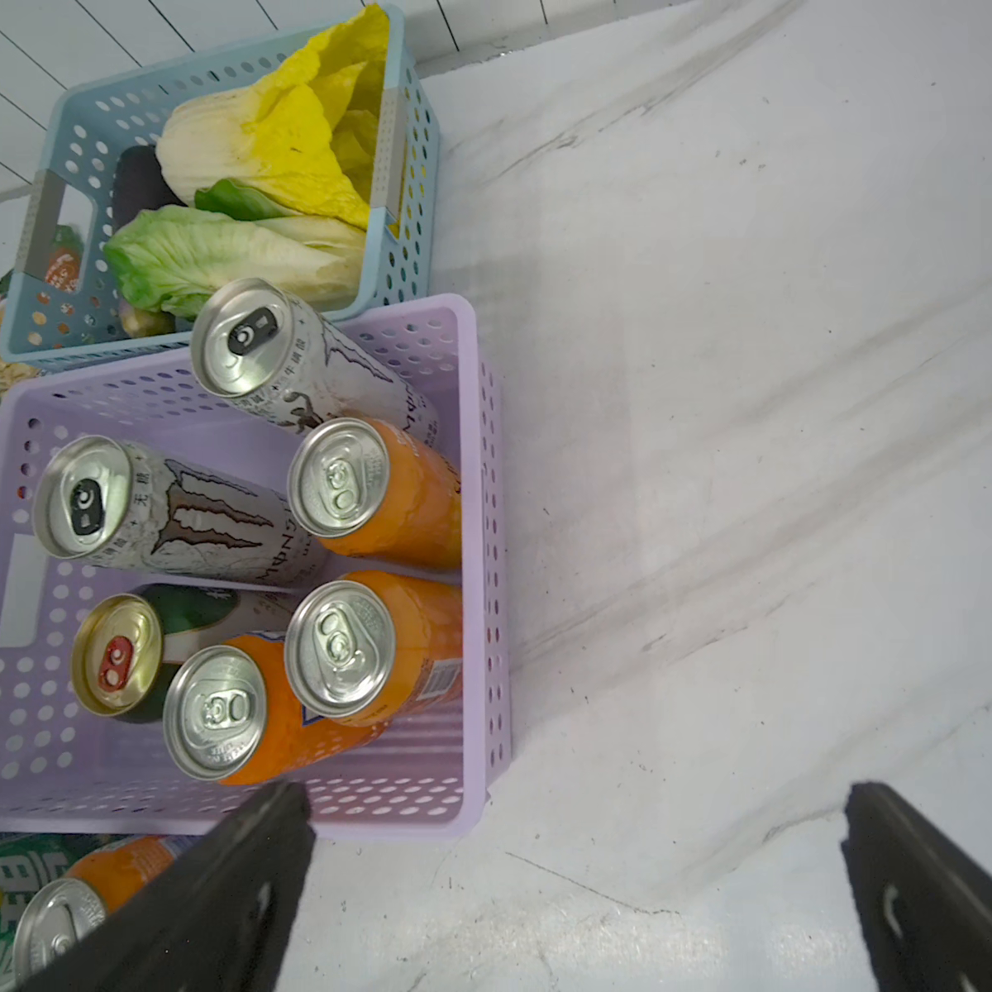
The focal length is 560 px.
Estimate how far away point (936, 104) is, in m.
0.348
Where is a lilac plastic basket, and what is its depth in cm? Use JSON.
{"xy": [38, 766], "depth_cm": 35.7}
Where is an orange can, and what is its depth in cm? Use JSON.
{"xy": [374, 490], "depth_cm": 25.4}
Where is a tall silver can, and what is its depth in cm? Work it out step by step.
Location: (275, 360)
Edges: (290, 428), (342, 334)
Apparent size = sqrt((342 - 290)^2 + (428 - 334)^2) = 107 px
Actual size ≈ 5.0 cm
Distance = focal length * actual size / apparent size = 560 * 5.0 / 107 = 26.2 cm
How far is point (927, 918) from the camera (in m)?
0.075
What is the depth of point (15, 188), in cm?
57.2
